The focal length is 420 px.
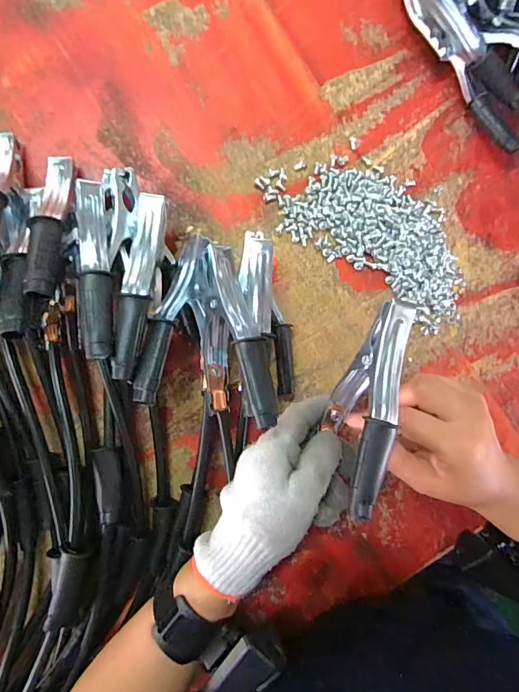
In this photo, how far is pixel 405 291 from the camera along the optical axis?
0.394 meters

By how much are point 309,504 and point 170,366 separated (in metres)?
0.171

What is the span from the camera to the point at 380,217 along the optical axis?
38.8 centimetres

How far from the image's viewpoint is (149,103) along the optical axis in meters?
0.377

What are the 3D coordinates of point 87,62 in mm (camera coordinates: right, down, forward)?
(-153, -252, 371)

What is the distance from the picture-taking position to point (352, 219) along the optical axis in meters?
0.384

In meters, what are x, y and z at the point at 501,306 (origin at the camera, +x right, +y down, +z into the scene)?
(0.239, -0.039, 0.412)

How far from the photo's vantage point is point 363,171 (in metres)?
0.392

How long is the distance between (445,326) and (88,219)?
1.090 feet

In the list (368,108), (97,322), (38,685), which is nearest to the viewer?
(97,322)

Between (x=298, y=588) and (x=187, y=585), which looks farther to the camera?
(x=298, y=588)

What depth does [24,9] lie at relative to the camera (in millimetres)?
364

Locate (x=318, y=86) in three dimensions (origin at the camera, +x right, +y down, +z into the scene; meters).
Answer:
(0.055, -0.243, 0.391)

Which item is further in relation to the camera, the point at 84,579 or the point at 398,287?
the point at 398,287

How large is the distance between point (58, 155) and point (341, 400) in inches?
12.62

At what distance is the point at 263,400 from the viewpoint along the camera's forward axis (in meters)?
0.286

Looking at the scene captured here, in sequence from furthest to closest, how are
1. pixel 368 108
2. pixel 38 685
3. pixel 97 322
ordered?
pixel 368 108 > pixel 38 685 > pixel 97 322

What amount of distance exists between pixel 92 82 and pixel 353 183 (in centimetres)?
25.1

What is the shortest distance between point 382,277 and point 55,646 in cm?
42.3

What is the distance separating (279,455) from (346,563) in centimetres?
17.0

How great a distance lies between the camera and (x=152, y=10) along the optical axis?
0.373 meters

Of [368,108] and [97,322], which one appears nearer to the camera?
[97,322]

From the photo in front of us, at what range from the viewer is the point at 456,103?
0.405m
